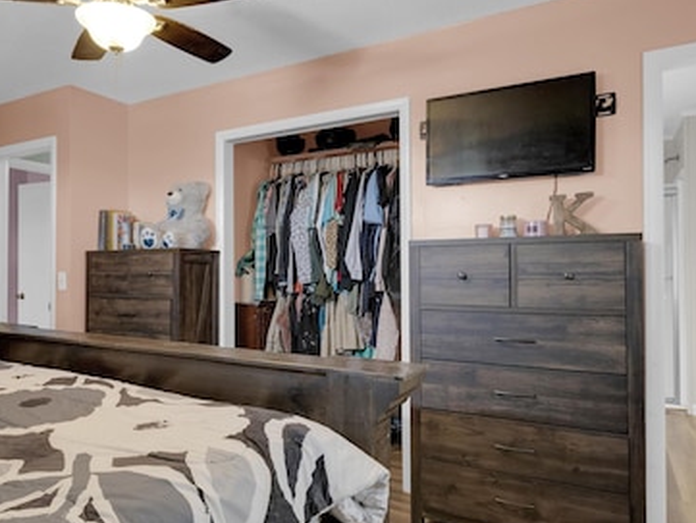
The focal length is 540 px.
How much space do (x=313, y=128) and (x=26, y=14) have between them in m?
1.57

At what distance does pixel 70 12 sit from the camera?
2384mm

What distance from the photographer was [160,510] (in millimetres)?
766

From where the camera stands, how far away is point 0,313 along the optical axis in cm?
365

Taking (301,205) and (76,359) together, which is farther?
(301,205)

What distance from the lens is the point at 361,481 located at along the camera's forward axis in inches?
48.4

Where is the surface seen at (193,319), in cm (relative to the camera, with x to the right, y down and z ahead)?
(-95, 35, 315)

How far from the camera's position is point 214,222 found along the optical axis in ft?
11.0

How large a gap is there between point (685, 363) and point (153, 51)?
14.6ft

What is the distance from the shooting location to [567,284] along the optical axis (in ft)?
7.22

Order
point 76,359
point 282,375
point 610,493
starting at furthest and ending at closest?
point 610,493 → point 76,359 → point 282,375

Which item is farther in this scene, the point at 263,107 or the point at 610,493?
the point at 263,107

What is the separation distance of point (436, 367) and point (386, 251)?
3.77 ft

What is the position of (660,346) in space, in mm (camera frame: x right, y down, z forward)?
(1251, 354, 2399)

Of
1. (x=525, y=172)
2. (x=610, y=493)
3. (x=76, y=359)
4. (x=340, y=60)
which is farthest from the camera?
(x=340, y=60)

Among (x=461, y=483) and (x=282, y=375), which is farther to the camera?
(x=461, y=483)

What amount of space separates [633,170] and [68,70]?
3022 mm

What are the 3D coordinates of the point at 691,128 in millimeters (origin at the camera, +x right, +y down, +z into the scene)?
(2557, -1001, 4555)

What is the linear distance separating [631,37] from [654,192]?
67 cm

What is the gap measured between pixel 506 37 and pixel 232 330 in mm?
2226

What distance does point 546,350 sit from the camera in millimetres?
2216

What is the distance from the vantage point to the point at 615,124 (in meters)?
2.51

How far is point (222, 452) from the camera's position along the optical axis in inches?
38.4
